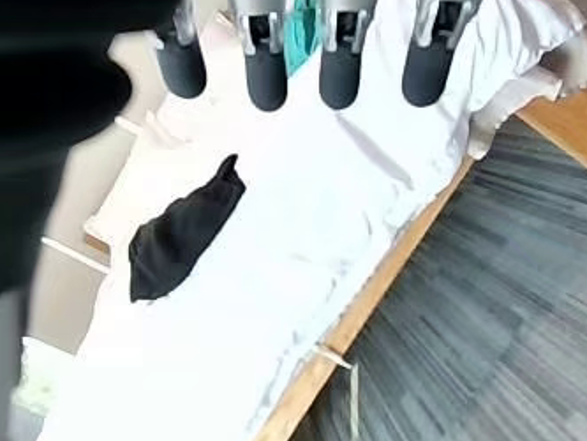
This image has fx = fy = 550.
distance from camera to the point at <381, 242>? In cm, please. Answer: 85.5 centimeters
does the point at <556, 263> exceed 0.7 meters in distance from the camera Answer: yes
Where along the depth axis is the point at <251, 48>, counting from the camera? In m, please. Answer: 0.165 meters
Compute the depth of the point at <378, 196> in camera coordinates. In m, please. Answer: 0.835 meters
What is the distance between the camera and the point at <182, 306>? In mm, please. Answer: 881 millimeters
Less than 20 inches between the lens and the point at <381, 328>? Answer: no
